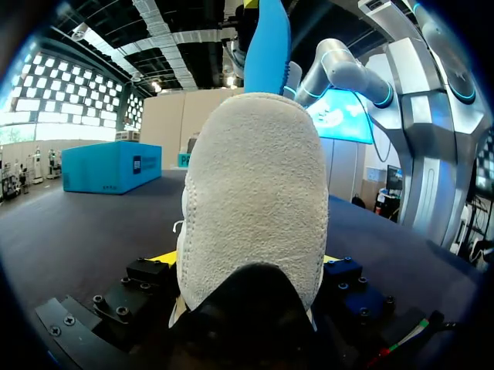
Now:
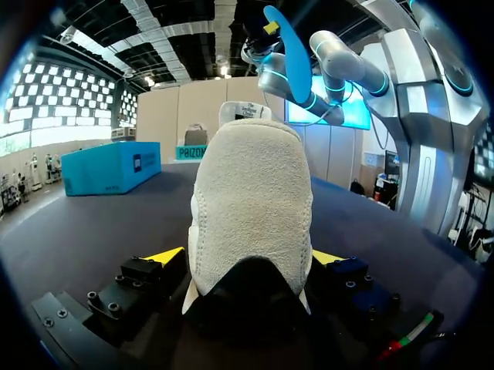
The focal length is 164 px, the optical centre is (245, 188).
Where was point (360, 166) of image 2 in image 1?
[362, 181]
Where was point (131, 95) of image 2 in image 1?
[137, 100]
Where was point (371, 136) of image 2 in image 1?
[374, 151]
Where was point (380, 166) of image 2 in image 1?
[382, 181]
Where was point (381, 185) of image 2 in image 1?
[382, 200]
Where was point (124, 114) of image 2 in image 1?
[129, 118]
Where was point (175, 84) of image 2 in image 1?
[181, 91]
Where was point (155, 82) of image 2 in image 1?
[162, 88]
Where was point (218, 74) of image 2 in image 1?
[225, 84]
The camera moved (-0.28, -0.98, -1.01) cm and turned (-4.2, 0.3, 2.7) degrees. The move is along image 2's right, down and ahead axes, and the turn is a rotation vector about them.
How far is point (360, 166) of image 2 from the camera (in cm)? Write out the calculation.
Match in image 1: (362, 181)
Lens distortion: too large to triangulate
Depth by eye ~ 244.3 cm
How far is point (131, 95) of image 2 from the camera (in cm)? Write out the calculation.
Match in image 1: (137, 100)
Lens distortion: too large to triangulate
Depth by eye ~ 484.6 cm
